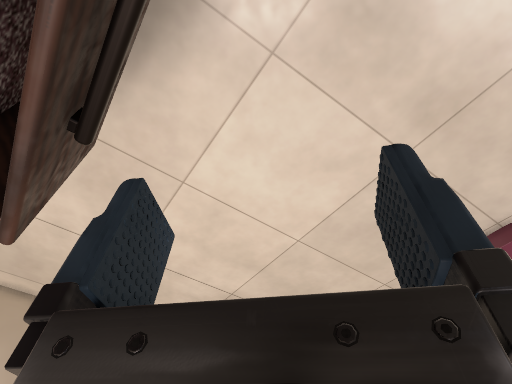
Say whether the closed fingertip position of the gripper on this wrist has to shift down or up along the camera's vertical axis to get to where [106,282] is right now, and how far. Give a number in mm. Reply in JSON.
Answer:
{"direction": "down", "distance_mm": 27}

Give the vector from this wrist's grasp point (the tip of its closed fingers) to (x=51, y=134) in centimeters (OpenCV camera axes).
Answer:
(-16.0, -4.6, 9.9)

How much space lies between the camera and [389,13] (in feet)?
1.52

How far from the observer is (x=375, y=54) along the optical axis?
50.4cm

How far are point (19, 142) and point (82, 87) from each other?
0.07 meters

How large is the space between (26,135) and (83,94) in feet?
0.23

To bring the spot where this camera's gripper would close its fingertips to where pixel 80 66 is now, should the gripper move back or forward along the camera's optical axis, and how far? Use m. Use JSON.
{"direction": "forward", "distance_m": 0.083}

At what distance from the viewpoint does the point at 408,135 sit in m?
0.60

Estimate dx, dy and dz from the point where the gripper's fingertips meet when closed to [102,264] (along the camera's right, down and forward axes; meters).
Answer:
(-0.052, 0.021, -0.037)

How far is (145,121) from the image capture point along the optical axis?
60.4 centimetres

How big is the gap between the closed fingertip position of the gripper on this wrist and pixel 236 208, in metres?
0.62

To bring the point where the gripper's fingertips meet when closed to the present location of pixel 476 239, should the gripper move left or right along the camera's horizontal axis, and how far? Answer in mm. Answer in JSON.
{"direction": "right", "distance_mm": 51}

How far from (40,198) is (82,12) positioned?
19.8cm

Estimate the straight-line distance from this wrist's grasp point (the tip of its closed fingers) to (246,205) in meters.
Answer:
0.61

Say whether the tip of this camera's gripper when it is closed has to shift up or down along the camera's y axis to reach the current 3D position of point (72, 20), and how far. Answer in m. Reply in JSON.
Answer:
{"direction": "up", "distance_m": 0.098}

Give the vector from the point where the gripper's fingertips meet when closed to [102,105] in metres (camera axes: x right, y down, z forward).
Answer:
(-0.123, -0.070, 0.103)

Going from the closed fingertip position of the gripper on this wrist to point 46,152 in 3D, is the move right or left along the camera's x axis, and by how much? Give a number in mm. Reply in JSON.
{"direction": "left", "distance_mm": 171}

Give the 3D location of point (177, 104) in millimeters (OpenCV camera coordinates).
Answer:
(-151, -168, 577)

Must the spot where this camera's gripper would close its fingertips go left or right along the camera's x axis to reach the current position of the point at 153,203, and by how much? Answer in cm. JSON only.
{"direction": "left", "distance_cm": 4.8}

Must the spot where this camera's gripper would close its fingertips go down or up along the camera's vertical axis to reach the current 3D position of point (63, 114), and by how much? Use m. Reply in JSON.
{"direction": "up", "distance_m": 0.062}
